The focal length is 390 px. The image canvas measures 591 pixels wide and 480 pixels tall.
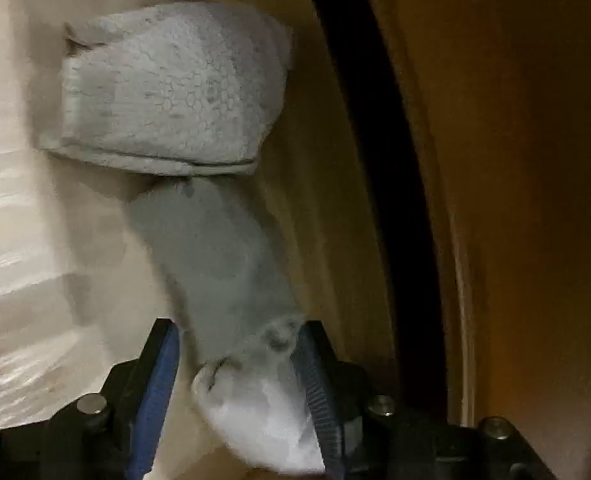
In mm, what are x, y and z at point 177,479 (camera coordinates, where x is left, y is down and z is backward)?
(53, 119, -160)

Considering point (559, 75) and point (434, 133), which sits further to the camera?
point (434, 133)

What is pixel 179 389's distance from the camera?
16.5 cm

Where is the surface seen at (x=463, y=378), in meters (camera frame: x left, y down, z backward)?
(-0.059, 0.048, -0.121)

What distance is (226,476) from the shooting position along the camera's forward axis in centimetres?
18.5

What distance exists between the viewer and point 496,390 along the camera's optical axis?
0.378ft

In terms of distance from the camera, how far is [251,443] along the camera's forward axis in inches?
6.47

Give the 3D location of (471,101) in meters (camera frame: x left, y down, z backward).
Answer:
(-0.048, -0.036, -0.093)

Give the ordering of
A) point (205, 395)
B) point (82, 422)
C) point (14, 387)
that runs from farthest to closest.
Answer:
point (205, 395), point (14, 387), point (82, 422)

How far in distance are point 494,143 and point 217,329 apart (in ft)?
0.425

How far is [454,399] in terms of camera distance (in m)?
0.127

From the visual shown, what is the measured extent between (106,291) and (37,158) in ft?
0.191

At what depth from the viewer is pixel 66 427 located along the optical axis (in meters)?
0.062

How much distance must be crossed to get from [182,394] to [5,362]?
84 millimetres

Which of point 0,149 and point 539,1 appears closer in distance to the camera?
point 539,1

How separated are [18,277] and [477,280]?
15.1cm

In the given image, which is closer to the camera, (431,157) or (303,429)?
(431,157)

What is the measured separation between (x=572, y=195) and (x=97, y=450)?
125 mm

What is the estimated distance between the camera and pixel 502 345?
110 mm

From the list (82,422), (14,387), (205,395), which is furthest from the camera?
(205,395)

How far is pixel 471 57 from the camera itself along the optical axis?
0.088m

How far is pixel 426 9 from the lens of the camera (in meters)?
0.091

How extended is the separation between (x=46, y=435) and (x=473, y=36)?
135 mm
